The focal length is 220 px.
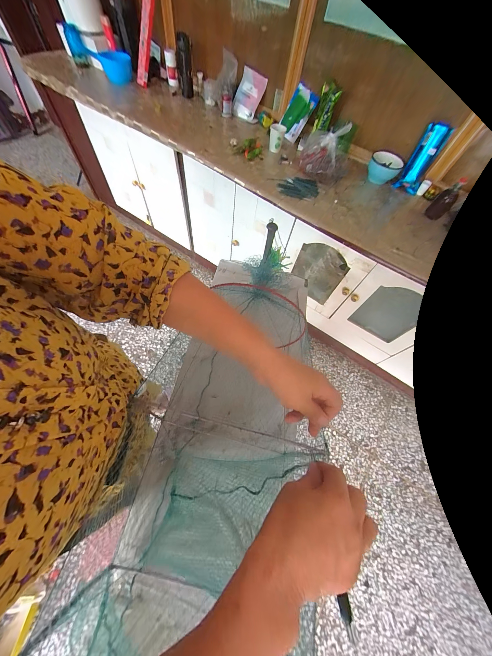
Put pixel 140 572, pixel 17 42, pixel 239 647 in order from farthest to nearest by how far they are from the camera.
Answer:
1. pixel 17 42
2. pixel 140 572
3. pixel 239 647

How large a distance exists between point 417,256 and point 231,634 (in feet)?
3.252

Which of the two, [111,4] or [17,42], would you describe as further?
[17,42]

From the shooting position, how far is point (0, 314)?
5.83 inches

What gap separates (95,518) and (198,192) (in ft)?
3.866

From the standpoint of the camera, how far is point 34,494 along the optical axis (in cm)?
15.3

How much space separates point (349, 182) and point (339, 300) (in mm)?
528

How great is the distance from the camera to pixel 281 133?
36.08 inches

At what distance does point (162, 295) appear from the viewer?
0.211 metres

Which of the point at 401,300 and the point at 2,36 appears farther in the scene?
the point at 2,36

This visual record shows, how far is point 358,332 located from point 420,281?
1.484 feet

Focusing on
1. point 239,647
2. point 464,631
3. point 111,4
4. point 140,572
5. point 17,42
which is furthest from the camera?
point 17,42

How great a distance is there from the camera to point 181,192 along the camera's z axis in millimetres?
1130

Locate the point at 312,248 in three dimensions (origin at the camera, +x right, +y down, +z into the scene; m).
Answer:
(0.295, -0.354, 0.960)

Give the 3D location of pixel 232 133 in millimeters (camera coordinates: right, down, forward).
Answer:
(-61, -905, 1009)

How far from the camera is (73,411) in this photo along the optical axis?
20.1 cm

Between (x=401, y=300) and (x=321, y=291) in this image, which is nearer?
(x=401, y=300)

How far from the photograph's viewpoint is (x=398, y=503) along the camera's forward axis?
39.81 inches

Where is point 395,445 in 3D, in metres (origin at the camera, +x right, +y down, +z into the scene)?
(0.781, 0.618, 1.135)

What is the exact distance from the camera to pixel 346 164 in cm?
100.3

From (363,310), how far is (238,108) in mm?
1155

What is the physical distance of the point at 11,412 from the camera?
15.1cm

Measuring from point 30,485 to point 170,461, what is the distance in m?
0.327
